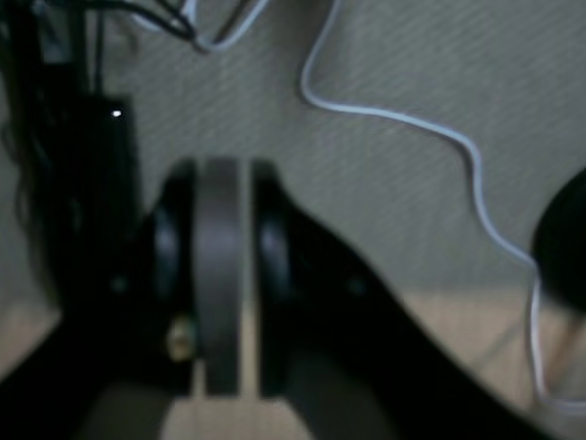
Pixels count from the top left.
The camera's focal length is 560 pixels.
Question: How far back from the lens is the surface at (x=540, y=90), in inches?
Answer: 10.9

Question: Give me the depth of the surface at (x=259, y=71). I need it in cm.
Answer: 25.4

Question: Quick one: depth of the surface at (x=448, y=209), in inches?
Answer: 11.5

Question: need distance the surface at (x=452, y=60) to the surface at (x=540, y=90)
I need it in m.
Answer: 0.047

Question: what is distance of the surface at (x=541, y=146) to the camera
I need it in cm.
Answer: 28.8

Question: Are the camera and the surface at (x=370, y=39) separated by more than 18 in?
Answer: no

